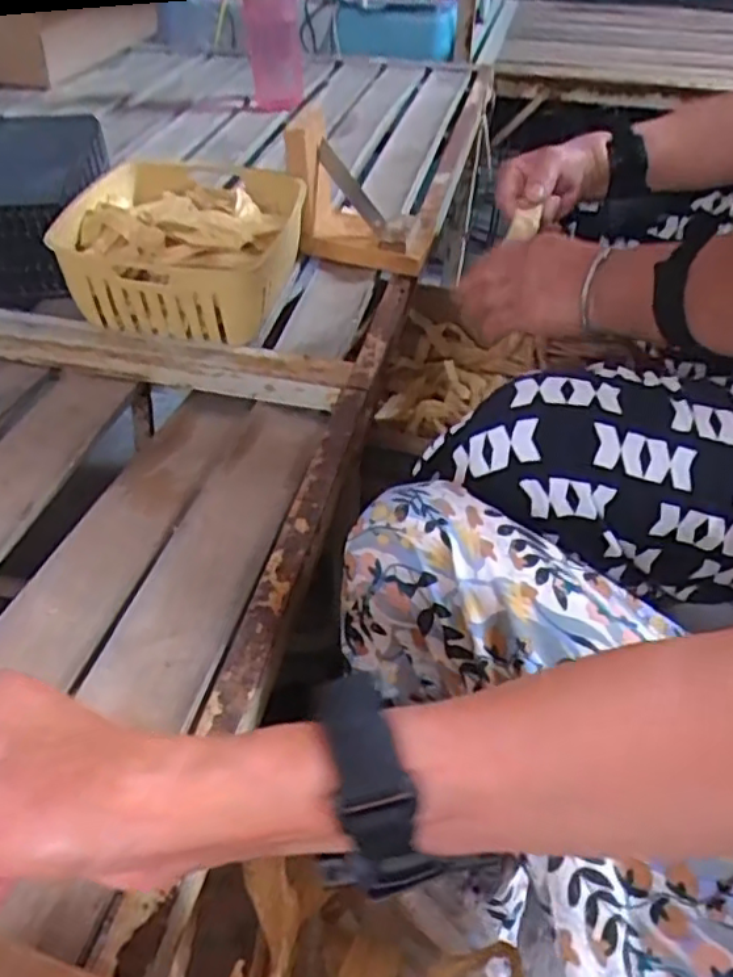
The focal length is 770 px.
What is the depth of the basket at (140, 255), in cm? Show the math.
Opposite edges: (44, 242), (298, 242)
Real size ≈ 22.2 cm
Size in pixels = 298 − 44 = 254 px
Distance = focal length × real size ÷ size in pixels = 770 × 22.2 ÷ 254 = 67.3 cm
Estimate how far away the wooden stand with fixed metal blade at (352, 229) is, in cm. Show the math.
Opposite edges: (286, 128), (416, 276)
Real size ≈ 17.9 cm
Size in pixels = √((416 − 286)² + (276 − 128)²) = 197 px
Distance = focal length × real size ÷ size in pixels = 770 × 17.9 ÷ 197 = 70.0 cm
